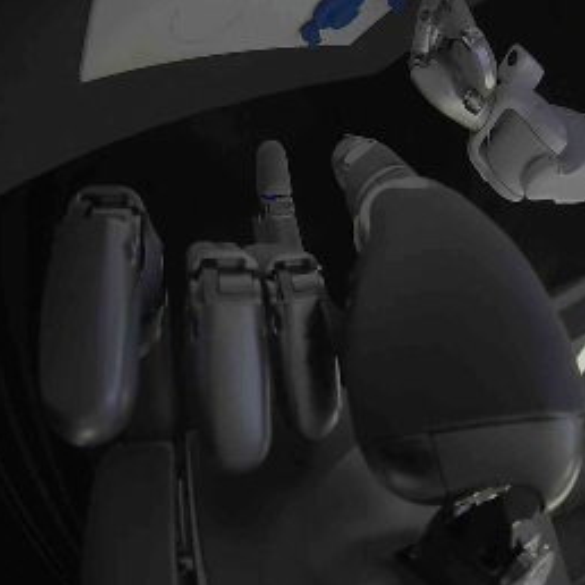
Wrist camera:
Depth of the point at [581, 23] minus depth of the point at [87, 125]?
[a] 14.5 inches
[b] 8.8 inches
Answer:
[a] 14.5 inches
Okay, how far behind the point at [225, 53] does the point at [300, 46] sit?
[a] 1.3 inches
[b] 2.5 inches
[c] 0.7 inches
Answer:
[b] 2.5 inches
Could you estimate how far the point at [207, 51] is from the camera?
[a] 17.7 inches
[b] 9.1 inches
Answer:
[b] 9.1 inches
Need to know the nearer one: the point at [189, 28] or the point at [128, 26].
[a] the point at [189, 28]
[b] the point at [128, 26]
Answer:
[b] the point at [128, 26]
